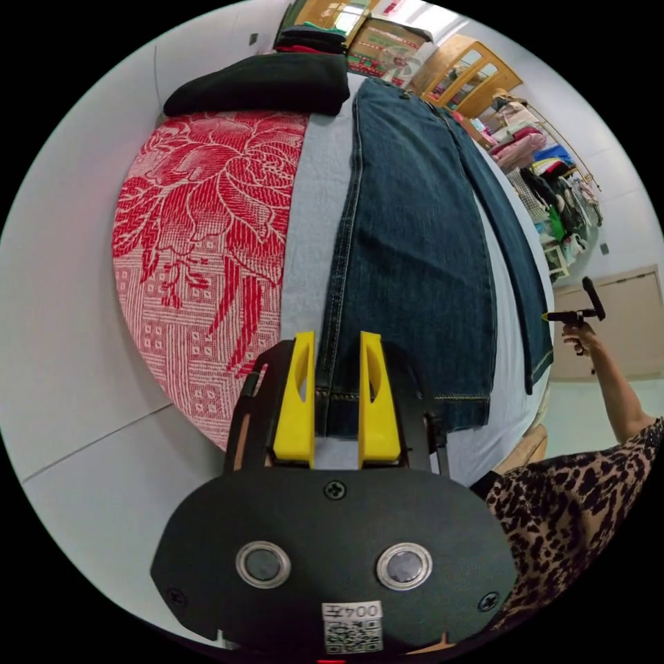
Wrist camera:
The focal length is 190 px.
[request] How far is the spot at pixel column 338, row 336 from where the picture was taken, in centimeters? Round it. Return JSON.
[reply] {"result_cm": 14}
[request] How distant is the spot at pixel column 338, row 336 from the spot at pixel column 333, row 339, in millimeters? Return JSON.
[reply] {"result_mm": 4}
